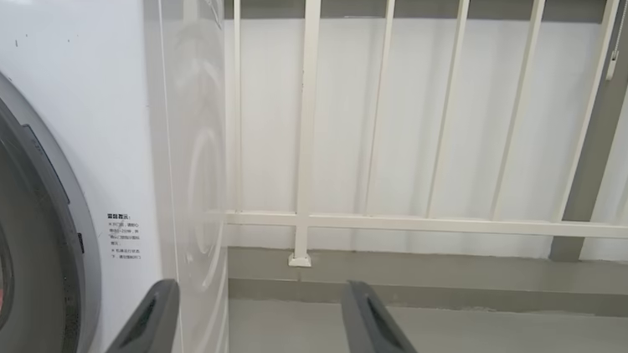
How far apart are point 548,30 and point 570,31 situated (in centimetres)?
5.6

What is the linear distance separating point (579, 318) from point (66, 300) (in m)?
1.249

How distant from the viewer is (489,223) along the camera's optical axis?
4.010 feet

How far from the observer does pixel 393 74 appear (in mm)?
1179

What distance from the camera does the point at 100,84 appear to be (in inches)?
12.87

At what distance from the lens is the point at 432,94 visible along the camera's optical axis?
1200 mm

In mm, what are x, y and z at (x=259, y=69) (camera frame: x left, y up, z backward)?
(153, 283, -1113)

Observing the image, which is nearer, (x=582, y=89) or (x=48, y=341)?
(x=48, y=341)

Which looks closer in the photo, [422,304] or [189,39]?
[189,39]

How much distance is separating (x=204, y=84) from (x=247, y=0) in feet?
2.097

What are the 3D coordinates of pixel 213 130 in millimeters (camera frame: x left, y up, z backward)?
(151, 69, -603)

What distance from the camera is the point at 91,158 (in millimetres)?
338

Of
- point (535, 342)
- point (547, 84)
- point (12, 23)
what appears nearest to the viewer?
point (12, 23)

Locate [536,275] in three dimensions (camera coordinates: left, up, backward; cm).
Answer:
(-61.6, -28.2, -123.8)

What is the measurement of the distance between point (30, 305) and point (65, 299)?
0.134 ft

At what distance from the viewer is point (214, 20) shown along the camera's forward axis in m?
0.591

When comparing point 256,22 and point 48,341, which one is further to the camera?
point 256,22

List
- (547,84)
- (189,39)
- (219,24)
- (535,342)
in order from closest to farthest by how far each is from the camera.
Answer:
(189,39)
(219,24)
(535,342)
(547,84)

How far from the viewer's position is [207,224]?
1.849 feet

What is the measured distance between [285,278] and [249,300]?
0.117 metres

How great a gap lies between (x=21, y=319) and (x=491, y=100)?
4.003 feet

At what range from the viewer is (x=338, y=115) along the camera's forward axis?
1.181m

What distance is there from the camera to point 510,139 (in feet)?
4.035
